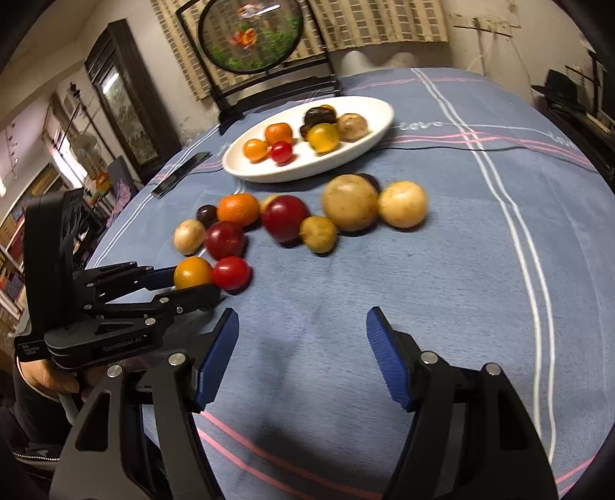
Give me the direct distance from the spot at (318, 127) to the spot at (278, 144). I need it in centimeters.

5.7 cm.

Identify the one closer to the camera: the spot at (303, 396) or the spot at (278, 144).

The spot at (303, 396).

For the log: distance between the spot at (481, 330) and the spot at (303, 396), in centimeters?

10.9 cm.

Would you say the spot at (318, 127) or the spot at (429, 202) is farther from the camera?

The spot at (318, 127).

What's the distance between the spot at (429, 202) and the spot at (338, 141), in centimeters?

14.7 cm.

